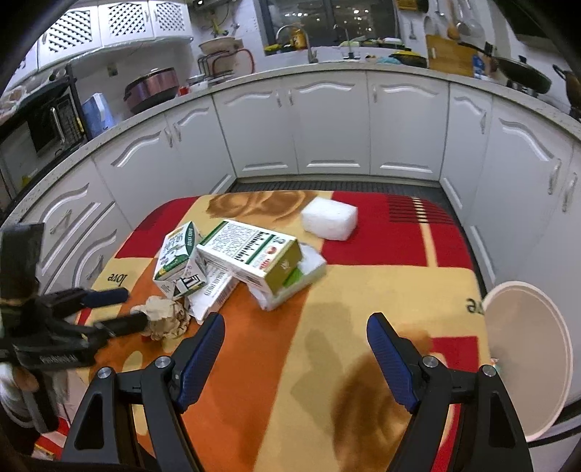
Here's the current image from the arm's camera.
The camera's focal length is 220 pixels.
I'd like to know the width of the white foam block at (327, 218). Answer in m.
0.066 m

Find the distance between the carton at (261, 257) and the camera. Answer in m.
0.191 m

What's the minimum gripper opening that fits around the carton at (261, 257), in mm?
54 mm

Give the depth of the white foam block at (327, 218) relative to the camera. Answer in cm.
25.2 cm

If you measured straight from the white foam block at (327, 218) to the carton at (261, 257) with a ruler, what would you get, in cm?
10.1 cm

